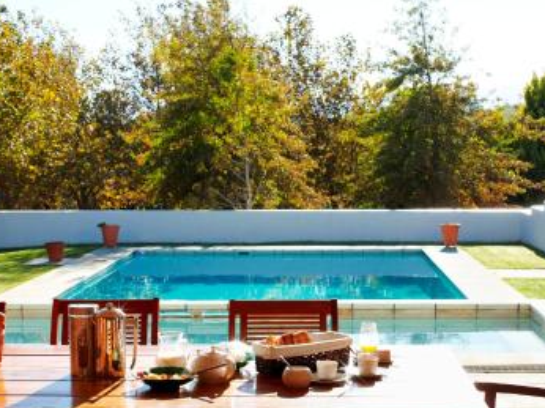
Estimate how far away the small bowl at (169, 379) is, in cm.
316.8
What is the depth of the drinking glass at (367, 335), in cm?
353.7
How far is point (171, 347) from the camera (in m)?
3.355
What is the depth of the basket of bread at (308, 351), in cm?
333.2
